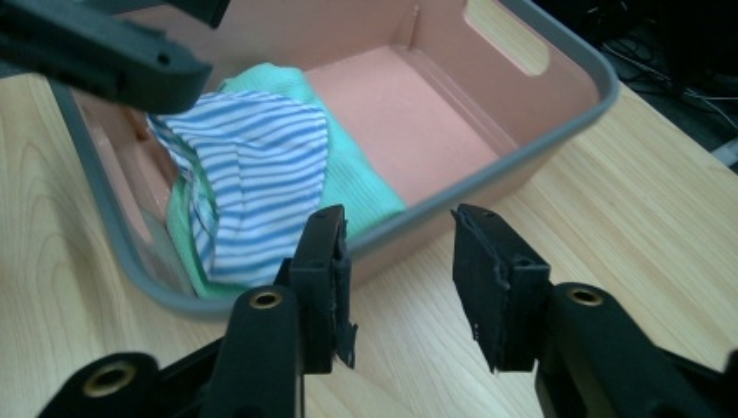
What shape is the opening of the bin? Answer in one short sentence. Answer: The bin's opening is a rectangle with rounded corners.
I'm wondering how far the surface at column 408, row 269 is from the folded striped cloth at column 253, row 187. Answer: Around 0.106 m, point to point.
Which one is deeper in the image, the surface at column 225, row 72 or the green cloth at column 352, row 187? Answer: The surface at column 225, row 72 is the farther one.
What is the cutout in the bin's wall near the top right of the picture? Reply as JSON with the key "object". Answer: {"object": "handle hole"}
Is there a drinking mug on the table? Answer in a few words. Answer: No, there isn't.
Find the distance between the folded striped cloth at column 253, row 187 and the camera. Answer: 0.219 m, roughly.
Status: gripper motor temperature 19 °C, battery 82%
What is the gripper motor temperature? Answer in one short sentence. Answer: The gripper motor temperature is 19 °C.
